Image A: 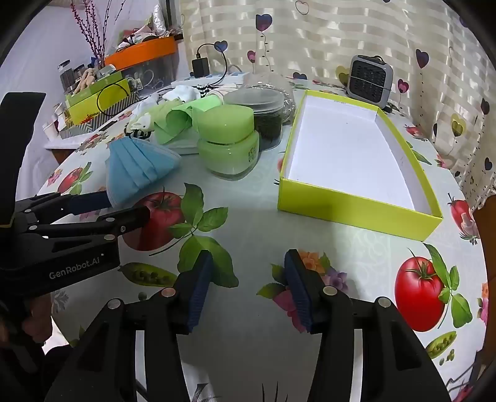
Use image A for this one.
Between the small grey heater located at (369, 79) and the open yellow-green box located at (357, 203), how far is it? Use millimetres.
Around 429mm
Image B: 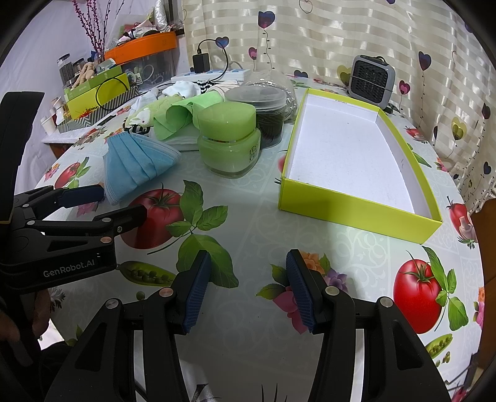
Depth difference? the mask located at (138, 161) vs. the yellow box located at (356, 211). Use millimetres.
Around 37mm
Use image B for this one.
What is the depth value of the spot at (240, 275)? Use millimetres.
Around 121mm
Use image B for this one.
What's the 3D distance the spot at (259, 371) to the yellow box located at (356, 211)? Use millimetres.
Around 126mm
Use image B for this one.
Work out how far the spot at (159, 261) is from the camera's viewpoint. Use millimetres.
Around 128mm
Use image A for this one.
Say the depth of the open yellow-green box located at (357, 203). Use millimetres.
Around 120mm
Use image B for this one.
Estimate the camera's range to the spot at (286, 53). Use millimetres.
Around 444mm
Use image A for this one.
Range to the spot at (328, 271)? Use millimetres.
Around 119mm
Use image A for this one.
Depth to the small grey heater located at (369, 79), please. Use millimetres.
Around 313mm
